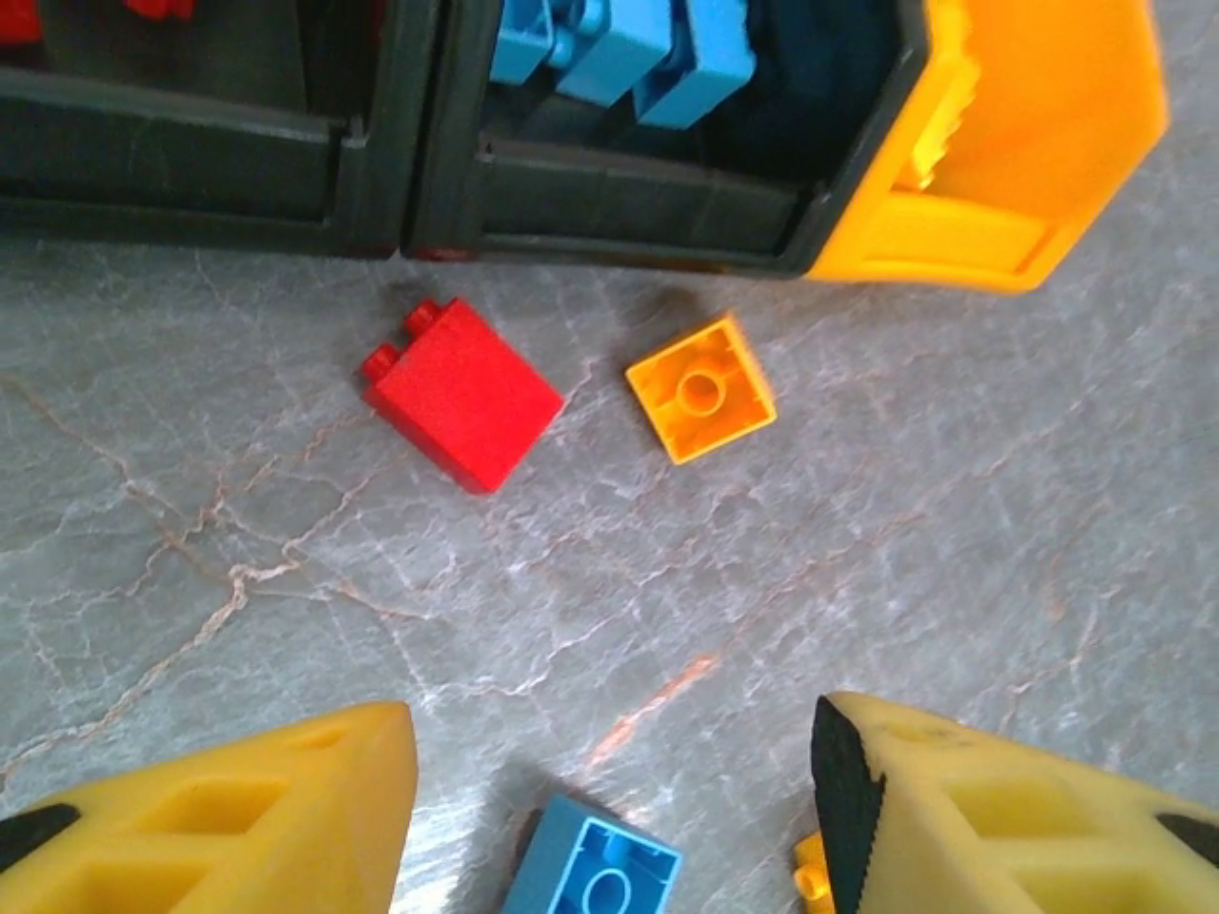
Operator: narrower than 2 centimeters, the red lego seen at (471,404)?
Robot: no
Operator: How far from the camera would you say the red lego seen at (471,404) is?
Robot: 18.2 centimeters or so.
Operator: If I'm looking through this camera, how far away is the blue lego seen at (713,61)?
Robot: Around 20.4 centimeters.
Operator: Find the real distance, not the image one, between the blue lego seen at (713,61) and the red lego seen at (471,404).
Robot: About 11.6 centimeters.
